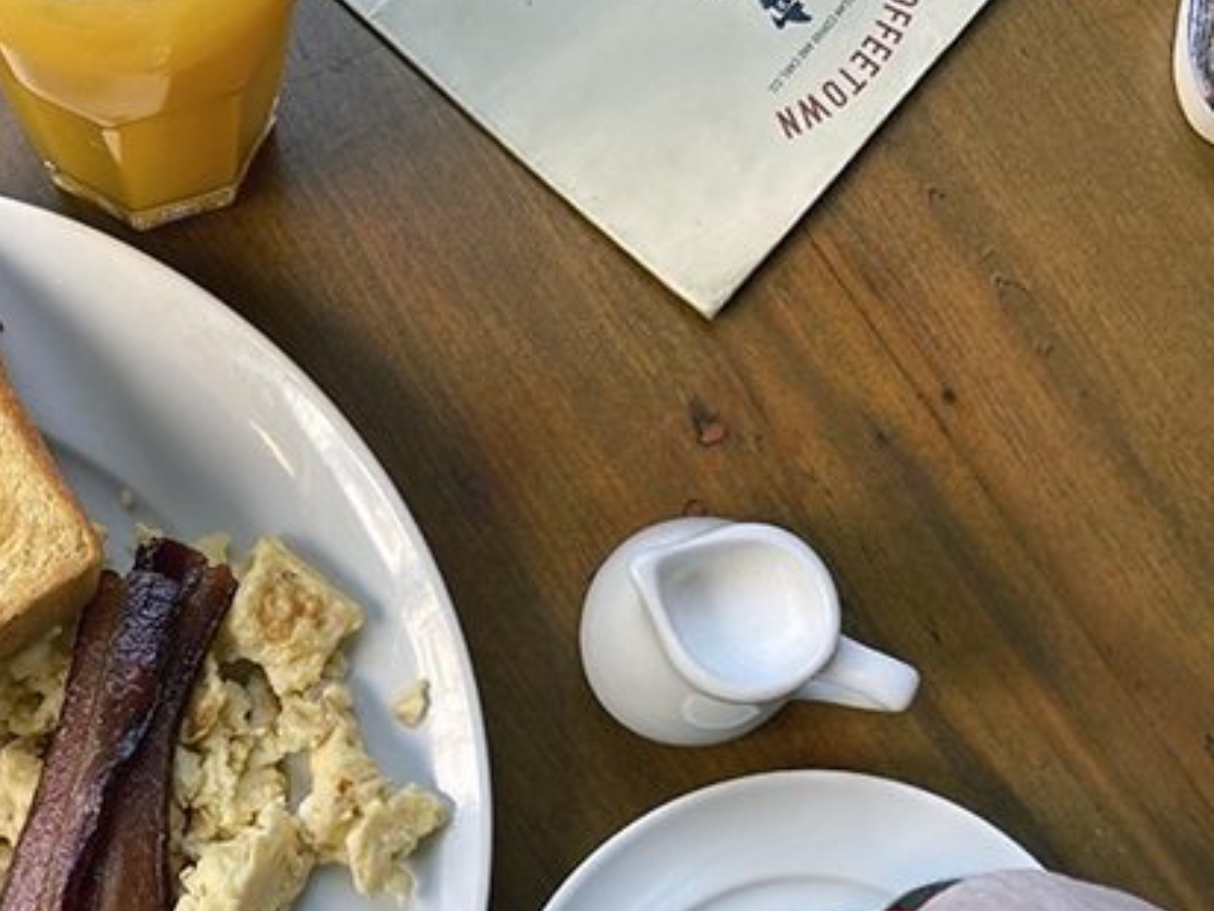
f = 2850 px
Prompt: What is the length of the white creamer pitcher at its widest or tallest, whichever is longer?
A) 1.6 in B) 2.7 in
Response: B

